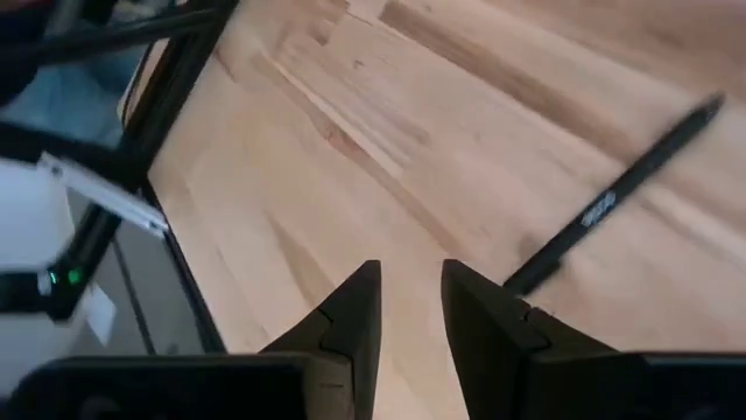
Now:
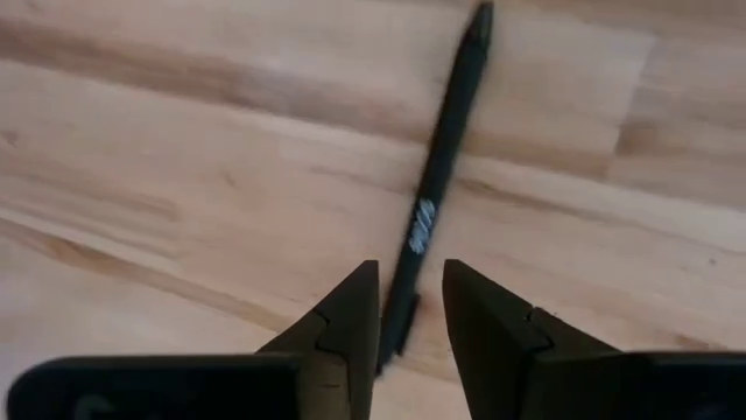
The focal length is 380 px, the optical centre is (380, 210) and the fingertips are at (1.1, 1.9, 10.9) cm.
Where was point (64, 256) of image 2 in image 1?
[332, 138]
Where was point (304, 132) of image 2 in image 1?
[548, 128]
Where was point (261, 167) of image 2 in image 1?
[504, 137]
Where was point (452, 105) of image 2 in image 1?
[661, 150]
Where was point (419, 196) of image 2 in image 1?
[607, 190]
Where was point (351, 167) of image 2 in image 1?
[567, 160]
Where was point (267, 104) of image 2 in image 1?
[531, 102]
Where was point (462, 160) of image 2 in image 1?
[648, 184]
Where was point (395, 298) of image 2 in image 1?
[538, 257]
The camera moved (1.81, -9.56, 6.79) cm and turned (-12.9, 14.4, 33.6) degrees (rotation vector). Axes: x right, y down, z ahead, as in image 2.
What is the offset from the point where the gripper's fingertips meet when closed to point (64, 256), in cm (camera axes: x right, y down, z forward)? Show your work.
In image 1: (332, 138)
Lens distortion: small
Corrected for the turn = (332, 138) rotated by (12.9, -14.4, -33.6) degrees = (164, 114)
Parallax in y = 114 - 256 = -142 px
Pixels from centre = 114 - 210 = -96 px
Depth = (focal length * move down - pixels from centre * move ahead) / parallax = (380 * (-9.56) - (-96) * 6.79) / (-142) = (-3632.8 - (-651.84)) / (-142) = -2980.96 / (-142) = 21.0 cm
Right of the camera ≈ -17.8 cm
Down from the camera ≈ 2.6 cm
Offset = (right, down, depth) - fingertips = (-17.8, 2.6, 21.0) - (1.1, 1.9, 10.9) = (-18.9, 0.7, 10.1) cm
Is that point where the fingertips would close? no
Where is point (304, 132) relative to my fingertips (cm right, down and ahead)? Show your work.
In image 1: (548, 128)
Lens distortion: small
Corrected for the turn = (548, 128) rotated by (12.9, -14.4, -33.6) degrees = (359, -13)
Parallax in y = -13 - 132 = -145 px
Pixels from centre = -13 - 210 = -223 px
Depth = (focal length * move down - pixels from centre * move ahead) / parallax = (380 * (-9.56) - (-223) * 6.79) / (-145) = (-3632.8 - (-1514.17)) / (-145) = -2118.63 / (-145) = 14.6 cm
Right of the camera = (x - centre x) * depth / focal length = (304 - 380) * 14.6 / 380 = -2.9 cm
Down from the camera = (y - centre y) * depth / focal length = (132 - 210) * 14.6 / 380 = -3.0 cm
Offset = (right, down, depth) - fingertips = (-2.9, -3.0, 14.6) - (1.1, 1.9, 10.9) = (-4.0, -4.9, 3.7) cm
Is that point where the fingertips would close? no
